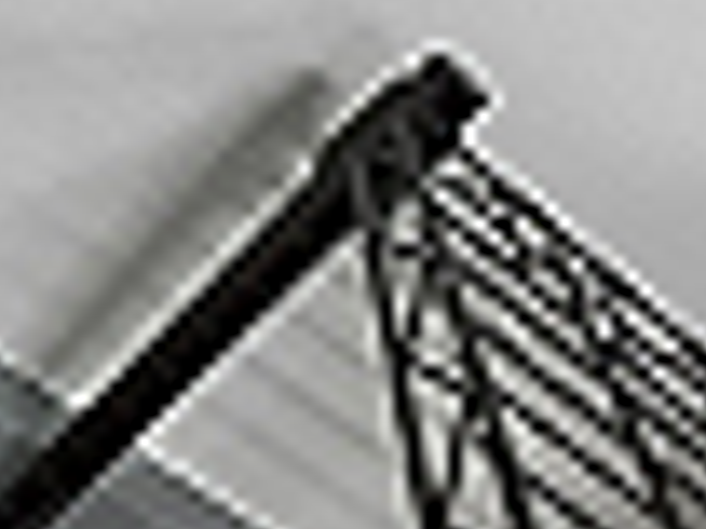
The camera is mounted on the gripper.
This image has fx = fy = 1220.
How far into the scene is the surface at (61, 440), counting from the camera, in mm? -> 485 millimeters.
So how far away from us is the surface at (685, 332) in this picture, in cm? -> 55.7 centimeters.
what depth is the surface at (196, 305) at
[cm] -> 46.2 centimeters.
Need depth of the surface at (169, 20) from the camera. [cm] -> 46.2 centimeters.
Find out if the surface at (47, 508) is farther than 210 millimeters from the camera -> Yes.
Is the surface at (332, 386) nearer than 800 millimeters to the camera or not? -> Yes.
